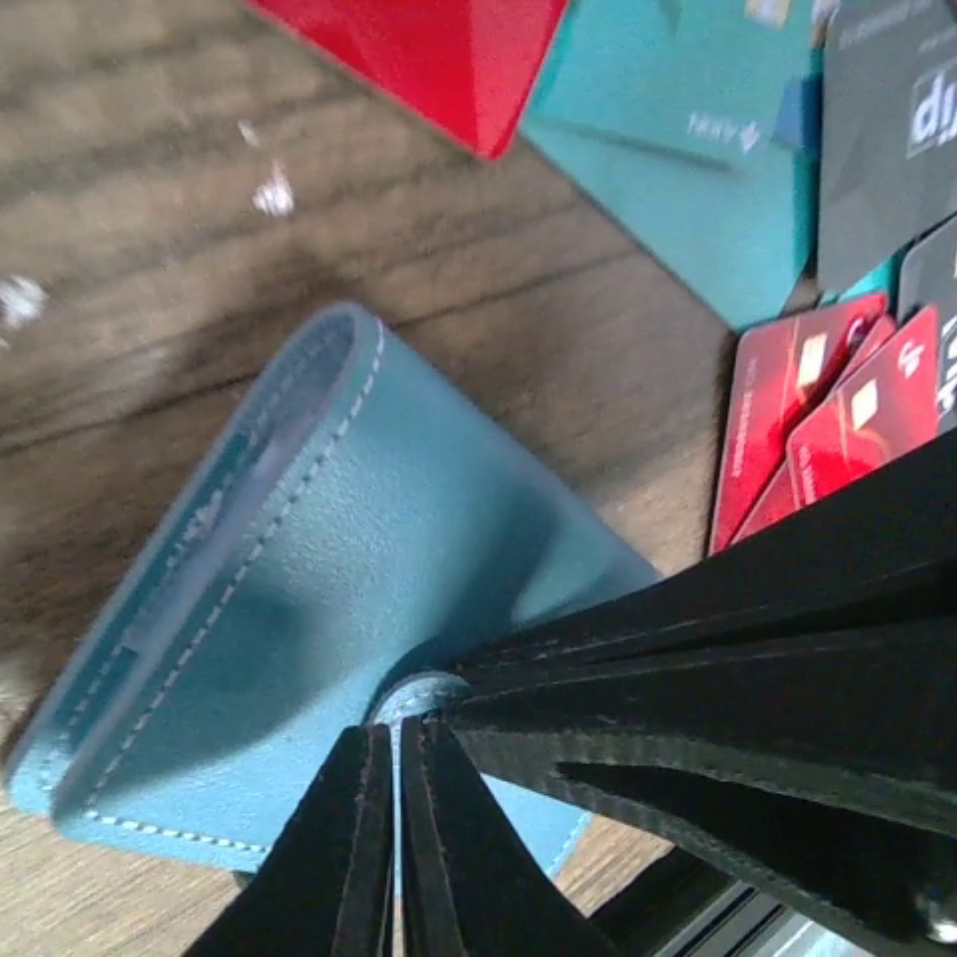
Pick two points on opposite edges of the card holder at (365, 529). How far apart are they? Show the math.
True size ≈ 7.3 cm
Opposite edges: (131, 848), (499, 428)
Size in pixels = √((499 - 131)² + (848 - 428)²) = 558 px
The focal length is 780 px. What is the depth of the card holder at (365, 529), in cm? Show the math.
Depth = focal length × true size / size in pixels = 780 × 7.3 / 558 = 10.2 cm
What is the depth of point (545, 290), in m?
0.127
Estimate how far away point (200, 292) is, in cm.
9.7
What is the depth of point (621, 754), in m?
0.095
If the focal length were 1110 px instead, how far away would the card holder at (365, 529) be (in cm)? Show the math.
Depth = focal length × true size / size in pixels = 1110 × 7.3 / 558 = 14.5 cm
